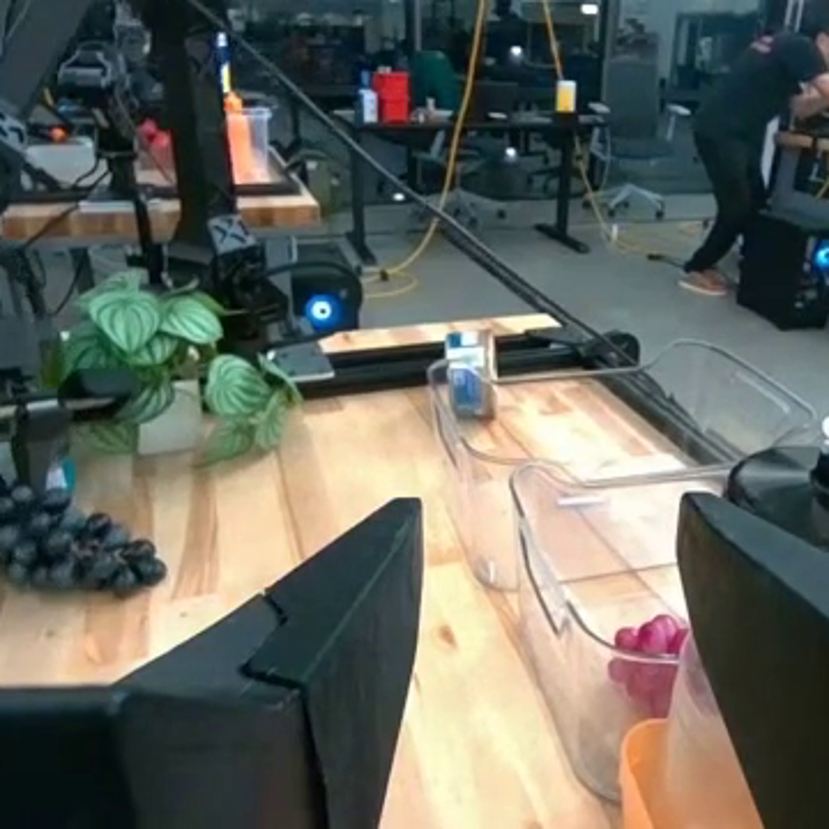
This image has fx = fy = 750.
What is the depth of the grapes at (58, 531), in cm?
47.9
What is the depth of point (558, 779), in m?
0.38
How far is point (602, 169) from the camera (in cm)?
492.2
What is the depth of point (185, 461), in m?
0.65
